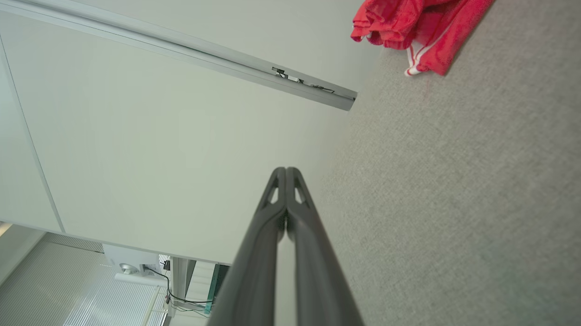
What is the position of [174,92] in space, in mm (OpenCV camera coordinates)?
(-342, -208, 662)

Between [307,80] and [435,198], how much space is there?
55.2 centimetres

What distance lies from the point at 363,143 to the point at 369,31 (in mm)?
131

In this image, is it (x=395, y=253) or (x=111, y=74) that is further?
(x=111, y=74)

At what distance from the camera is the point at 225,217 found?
996 millimetres

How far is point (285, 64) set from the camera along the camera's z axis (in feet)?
2.045

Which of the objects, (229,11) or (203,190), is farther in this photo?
(203,190)

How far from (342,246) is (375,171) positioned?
0.101m

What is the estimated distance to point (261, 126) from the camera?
734 mm

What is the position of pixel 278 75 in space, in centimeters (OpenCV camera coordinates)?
(-3.5, -25.1, 64.5)

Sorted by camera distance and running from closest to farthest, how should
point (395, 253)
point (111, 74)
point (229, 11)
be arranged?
point (395, 253) → point (229, 11) → point (111, 74)

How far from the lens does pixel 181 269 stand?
4.240 feet

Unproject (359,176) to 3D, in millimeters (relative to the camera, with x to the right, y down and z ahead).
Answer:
(86, 17, 286)

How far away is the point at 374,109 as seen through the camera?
30.3 cm

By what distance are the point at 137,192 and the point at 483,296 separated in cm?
105.6

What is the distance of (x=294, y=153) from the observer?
2.623ft

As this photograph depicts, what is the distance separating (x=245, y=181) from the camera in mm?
872

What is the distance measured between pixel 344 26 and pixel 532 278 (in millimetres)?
616

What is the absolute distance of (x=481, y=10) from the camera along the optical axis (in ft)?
0.544

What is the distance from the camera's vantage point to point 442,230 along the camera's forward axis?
16.0 cm

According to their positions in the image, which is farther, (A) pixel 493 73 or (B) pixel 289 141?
(B) pixel 289 141

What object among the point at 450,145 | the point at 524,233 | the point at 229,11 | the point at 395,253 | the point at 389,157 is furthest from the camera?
the point at 229,11

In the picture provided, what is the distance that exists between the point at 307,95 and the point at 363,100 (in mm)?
349
